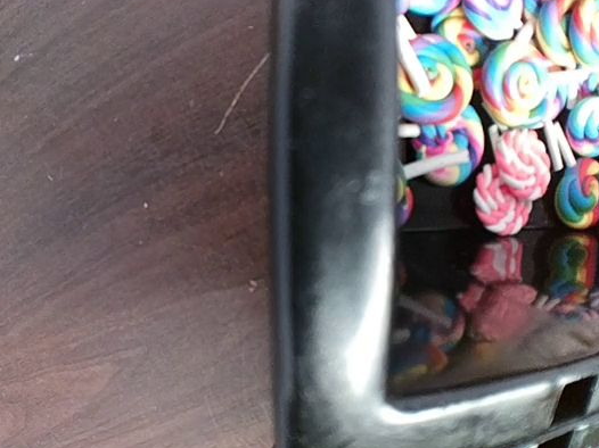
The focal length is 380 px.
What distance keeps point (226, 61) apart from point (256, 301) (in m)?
0.089

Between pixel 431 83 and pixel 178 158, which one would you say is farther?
pixel 178 158

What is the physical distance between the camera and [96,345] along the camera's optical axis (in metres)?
0.144

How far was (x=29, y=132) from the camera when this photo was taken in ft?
0.422

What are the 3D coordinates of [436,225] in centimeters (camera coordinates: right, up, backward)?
(4.7, 0.0, -12.7)

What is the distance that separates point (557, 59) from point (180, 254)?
0.485 ft

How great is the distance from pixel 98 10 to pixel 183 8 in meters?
0.037

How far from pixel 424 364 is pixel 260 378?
0.345ft

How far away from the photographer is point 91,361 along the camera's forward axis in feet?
0.476

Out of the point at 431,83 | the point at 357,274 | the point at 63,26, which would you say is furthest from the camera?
the point at 63,26

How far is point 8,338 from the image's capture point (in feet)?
0.470

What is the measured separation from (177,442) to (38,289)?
9.4 centimetres

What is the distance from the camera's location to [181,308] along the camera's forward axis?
14.2 centimetres

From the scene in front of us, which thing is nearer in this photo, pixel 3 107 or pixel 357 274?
pixel 357 274

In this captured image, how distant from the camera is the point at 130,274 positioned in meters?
0.139

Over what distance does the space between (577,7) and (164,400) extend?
0.218 m

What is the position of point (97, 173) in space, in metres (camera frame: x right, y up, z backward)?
(-0.077, 0.020, -0.132)

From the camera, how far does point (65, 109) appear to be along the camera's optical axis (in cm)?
12.8

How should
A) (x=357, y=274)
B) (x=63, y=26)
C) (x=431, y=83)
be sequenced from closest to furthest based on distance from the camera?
(x=357, y=274) < (x=431, y=83) < (x=63, y=26)

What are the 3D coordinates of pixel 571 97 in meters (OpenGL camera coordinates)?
(0.090, 0.044, -0.101)

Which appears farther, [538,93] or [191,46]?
[191,46]

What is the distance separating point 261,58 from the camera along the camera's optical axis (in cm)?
12.7

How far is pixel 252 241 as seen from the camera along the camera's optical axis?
138 millimetres
